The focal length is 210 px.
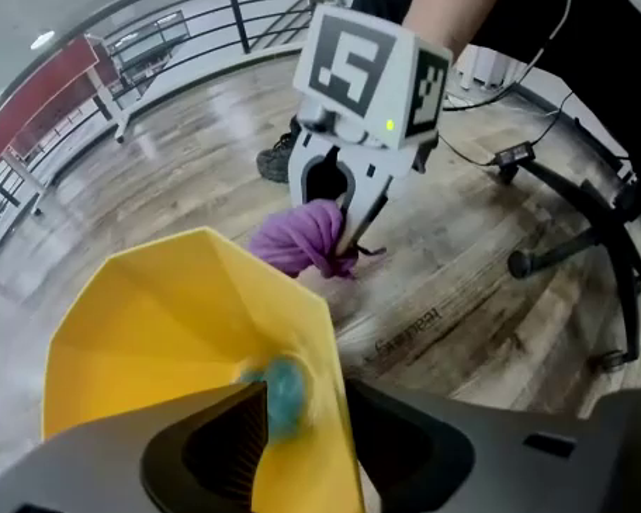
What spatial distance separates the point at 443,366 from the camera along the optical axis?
31.7 centimetres

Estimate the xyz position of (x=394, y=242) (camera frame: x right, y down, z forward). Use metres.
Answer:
(0.160, -0.032, 0.454)

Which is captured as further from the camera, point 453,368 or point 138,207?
point 138,207

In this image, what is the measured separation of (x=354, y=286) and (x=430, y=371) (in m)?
0.209

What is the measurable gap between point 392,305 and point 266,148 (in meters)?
0.651

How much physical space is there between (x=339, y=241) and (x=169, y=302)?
0.509 ft

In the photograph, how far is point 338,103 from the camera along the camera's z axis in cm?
12.2

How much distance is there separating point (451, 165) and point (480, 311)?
18.47 inches

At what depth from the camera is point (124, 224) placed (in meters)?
0.569

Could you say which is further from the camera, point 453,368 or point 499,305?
point 499,305

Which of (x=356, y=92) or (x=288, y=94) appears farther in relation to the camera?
(x=288, y=94)

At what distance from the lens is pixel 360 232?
0.644 ft

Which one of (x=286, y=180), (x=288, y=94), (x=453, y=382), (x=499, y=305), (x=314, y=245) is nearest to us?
(x=314, y=245)

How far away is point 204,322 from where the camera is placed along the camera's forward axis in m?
0.156

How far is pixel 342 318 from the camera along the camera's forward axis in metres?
0.374

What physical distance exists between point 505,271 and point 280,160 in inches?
23.86

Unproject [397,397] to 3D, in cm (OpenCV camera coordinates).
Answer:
(2.8, 5.0, 6.5)

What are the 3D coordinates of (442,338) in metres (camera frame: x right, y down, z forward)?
(0.224, 0.144, 0.343)

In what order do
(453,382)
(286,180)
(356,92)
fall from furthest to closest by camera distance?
1. (286,180)
2. (453,382)
3. (356,92)

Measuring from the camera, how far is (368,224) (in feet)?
0.637

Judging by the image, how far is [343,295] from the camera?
39.7 cm

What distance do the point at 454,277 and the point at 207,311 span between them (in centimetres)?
44.6

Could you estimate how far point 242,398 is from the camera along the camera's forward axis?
6.7cm
